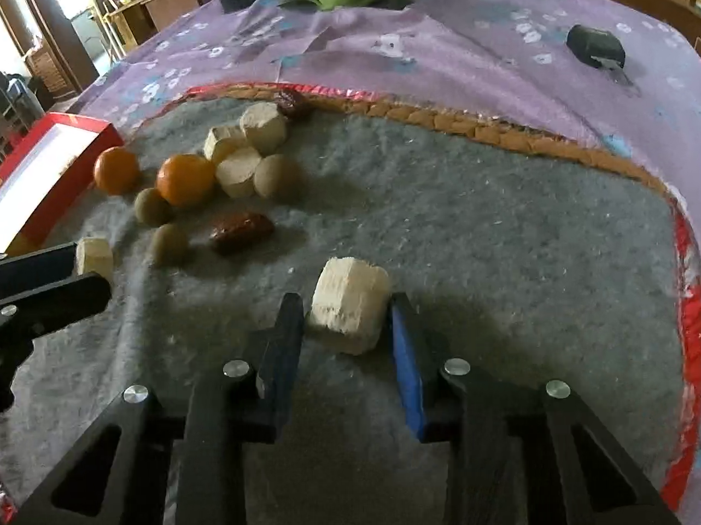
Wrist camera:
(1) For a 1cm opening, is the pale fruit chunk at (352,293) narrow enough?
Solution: No
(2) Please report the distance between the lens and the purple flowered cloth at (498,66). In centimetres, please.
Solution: 20.2cm
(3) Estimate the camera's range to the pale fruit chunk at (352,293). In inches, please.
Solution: 4.3in
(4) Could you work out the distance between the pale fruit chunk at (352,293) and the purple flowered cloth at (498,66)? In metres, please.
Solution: 0.195m
